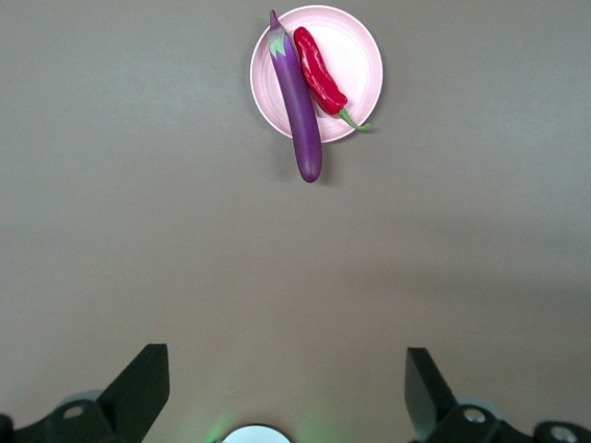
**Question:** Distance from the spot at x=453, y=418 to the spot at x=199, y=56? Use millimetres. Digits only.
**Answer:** 640

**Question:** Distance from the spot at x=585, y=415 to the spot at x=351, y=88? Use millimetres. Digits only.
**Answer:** 704

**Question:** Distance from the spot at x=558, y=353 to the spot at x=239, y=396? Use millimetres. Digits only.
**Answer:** 568

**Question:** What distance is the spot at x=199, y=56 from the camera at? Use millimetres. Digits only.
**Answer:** 631

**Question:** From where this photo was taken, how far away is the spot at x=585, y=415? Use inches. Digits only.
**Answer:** 27.4

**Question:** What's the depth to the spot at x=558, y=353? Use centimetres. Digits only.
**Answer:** 67.9

